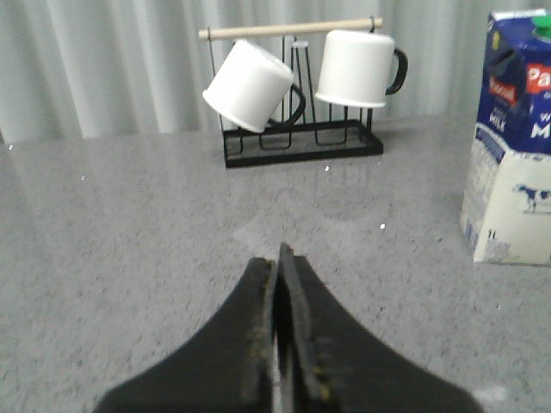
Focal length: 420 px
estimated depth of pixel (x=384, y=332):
31 centimetres
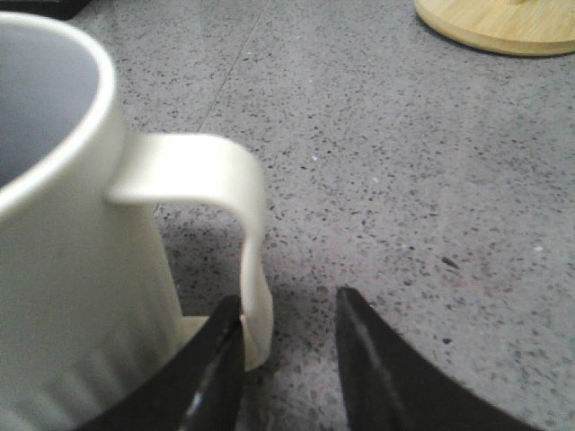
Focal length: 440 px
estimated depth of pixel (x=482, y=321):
15 centimetres
